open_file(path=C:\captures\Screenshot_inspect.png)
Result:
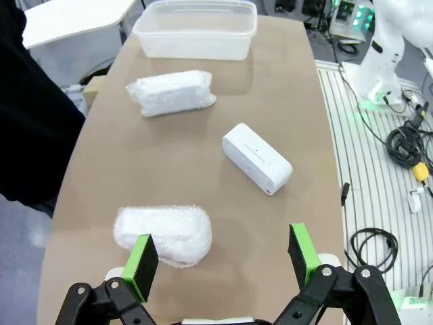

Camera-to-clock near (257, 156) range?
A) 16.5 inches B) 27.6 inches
A
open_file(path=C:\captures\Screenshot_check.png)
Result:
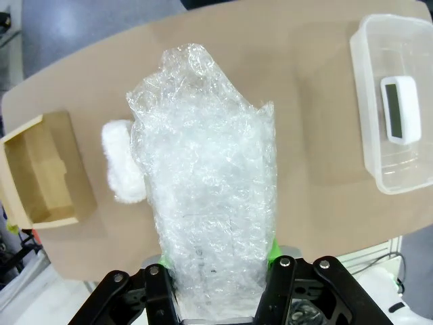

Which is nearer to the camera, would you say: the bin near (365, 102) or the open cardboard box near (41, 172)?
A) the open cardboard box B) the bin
B
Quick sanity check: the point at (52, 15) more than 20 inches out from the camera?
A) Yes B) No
A
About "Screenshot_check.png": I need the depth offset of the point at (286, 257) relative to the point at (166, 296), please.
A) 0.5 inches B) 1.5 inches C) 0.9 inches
C
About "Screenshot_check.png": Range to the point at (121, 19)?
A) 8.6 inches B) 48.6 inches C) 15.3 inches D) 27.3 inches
B
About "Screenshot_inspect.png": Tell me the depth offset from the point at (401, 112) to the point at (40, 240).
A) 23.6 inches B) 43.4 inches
A
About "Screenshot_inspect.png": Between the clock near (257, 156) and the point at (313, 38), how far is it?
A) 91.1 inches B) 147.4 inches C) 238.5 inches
A
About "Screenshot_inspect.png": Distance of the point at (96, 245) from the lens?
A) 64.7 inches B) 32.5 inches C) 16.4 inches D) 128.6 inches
C
